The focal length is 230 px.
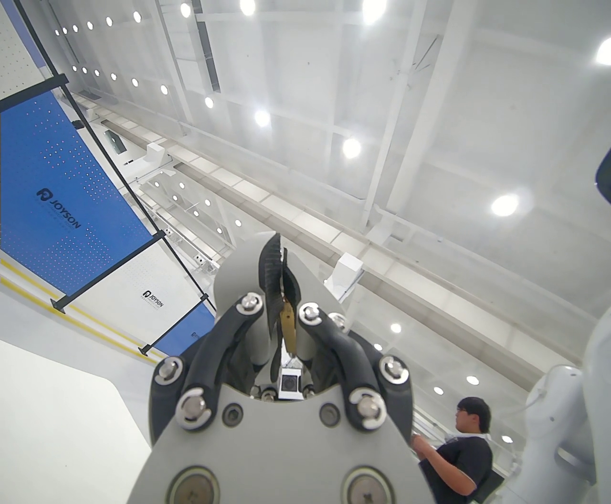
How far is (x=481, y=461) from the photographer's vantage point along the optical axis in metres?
0.896

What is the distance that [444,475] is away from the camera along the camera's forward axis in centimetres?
87.1

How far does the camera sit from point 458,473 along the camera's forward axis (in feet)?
2.781

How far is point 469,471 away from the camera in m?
0.871

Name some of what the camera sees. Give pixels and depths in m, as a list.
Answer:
- brass key (287, 327): 0.132 m
